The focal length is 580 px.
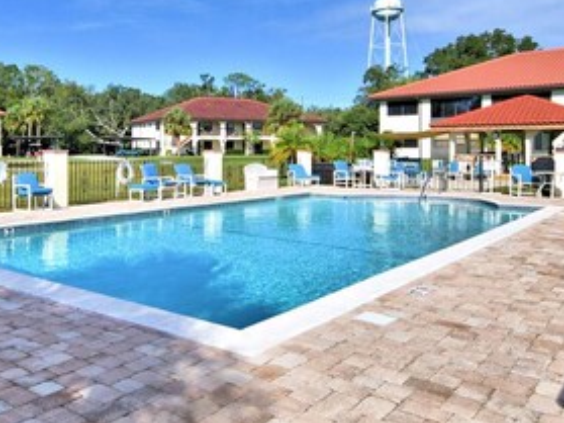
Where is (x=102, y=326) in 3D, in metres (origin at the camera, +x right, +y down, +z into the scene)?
(-1.53, 0.96, 4.84)

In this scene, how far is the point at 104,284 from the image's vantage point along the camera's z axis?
25.6 ft

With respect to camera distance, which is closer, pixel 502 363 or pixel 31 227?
pixel 502 363

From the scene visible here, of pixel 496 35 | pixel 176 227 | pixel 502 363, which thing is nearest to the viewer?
pixel 502 363

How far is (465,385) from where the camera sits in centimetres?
421

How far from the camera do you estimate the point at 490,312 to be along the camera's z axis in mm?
5973

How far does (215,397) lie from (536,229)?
363 inches

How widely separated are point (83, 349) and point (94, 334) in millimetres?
329

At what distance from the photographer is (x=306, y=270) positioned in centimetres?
922

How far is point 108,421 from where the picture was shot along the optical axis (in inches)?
128

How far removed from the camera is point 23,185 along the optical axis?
11.6 meters

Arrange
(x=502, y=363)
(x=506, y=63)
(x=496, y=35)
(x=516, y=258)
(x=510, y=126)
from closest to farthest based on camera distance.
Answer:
(x=502, y=363), (x=516, y=258), (x=510, y=126), (x=506, y=63), (x=496, y=35)

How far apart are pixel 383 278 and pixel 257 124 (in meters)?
59.4

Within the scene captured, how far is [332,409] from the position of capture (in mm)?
3644

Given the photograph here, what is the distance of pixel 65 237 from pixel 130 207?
2756 millimetres

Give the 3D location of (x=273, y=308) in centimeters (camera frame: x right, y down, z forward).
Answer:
(-15, 114, 732)

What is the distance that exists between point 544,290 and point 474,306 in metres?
1.24

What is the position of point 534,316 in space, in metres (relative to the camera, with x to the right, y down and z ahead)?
(2.21, 0.91, 5.92)

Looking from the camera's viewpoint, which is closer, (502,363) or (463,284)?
(502,363)

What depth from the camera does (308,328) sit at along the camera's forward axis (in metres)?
5.11

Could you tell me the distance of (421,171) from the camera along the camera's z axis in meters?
21.0

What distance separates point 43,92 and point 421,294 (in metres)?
66.4
